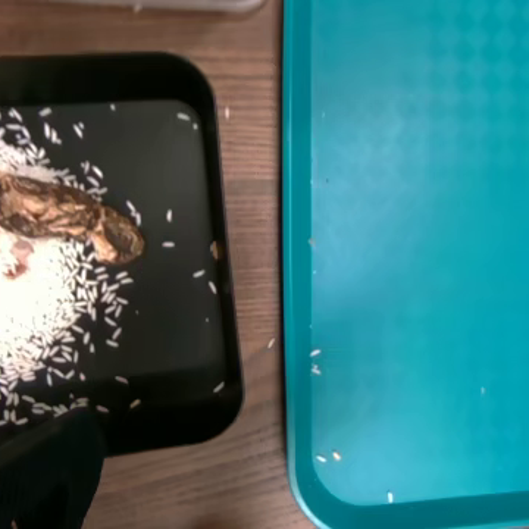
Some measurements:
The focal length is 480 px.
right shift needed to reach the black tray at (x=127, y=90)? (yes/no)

No.

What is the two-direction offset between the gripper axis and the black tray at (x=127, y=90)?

Left: 10.6 centimetres, up: 4.6 centimetres.

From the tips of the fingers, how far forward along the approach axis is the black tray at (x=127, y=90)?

19.0 centimetres.

